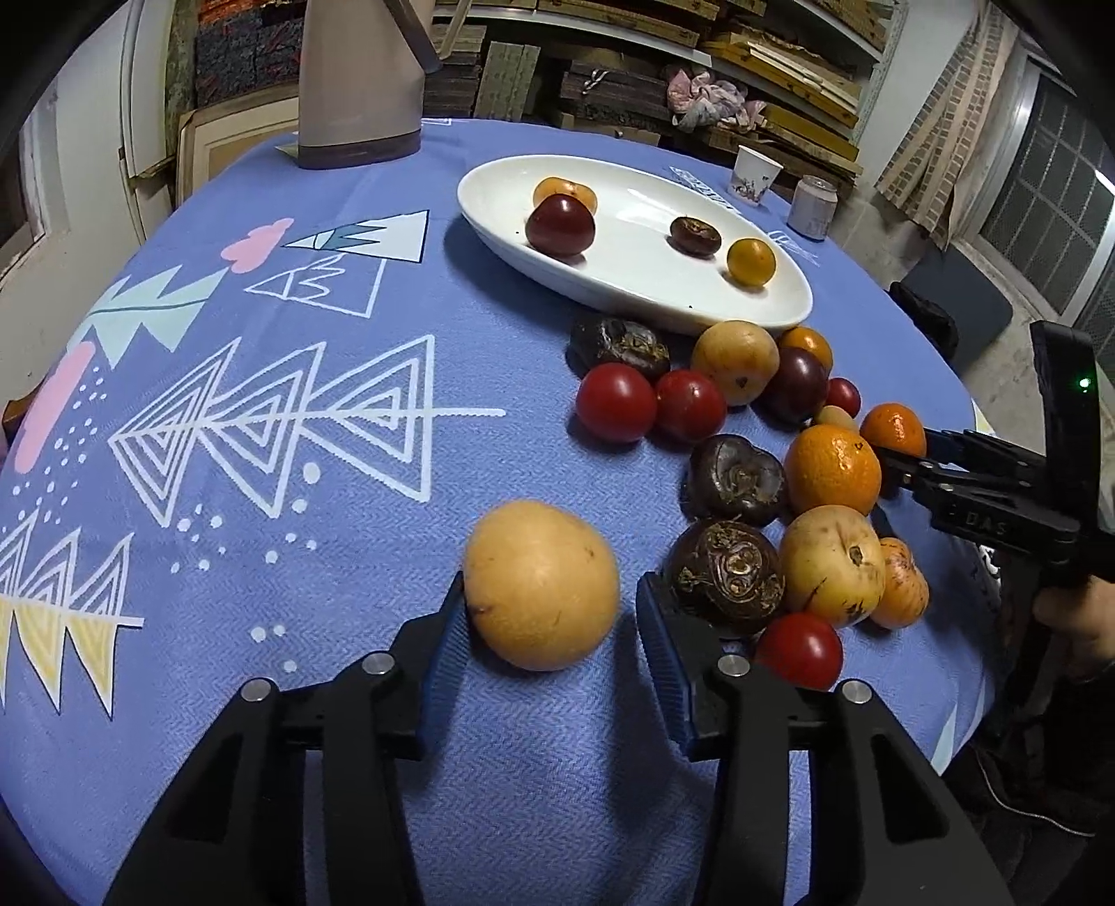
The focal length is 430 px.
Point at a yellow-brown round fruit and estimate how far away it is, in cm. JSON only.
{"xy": [540, 571], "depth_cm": 9.9}
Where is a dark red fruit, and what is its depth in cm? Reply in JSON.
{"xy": [617, 404], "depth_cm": 15.4}
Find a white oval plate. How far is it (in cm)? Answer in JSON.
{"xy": [628, 272], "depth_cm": 24.8}
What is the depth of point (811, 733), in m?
0.060
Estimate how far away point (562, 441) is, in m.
0.167
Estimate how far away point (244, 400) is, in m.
0.146
